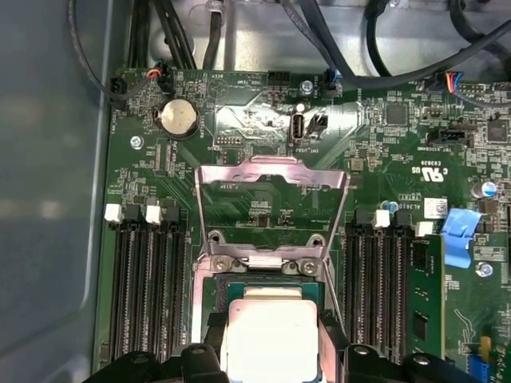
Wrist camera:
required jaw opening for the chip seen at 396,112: 1.1cm.
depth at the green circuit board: 17.8cm.
